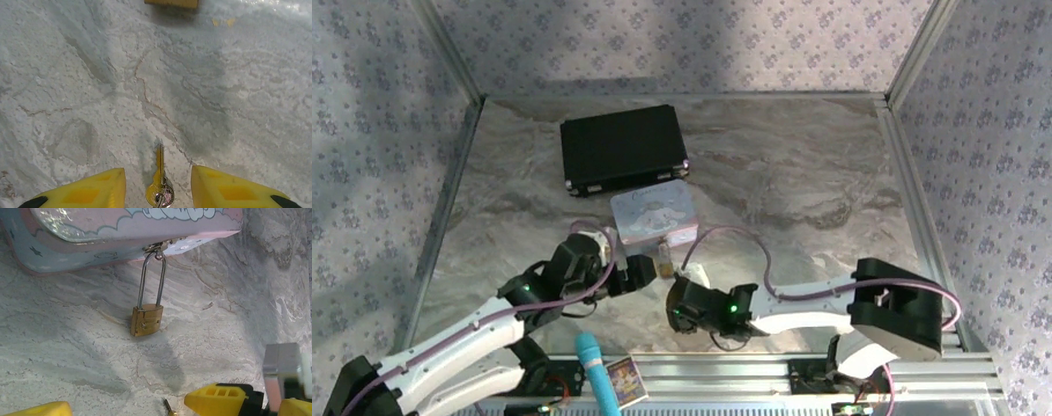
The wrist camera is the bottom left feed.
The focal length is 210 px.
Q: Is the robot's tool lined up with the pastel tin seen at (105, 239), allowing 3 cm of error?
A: Nope.
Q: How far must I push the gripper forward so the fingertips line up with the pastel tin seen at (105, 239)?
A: 4.0 cm.
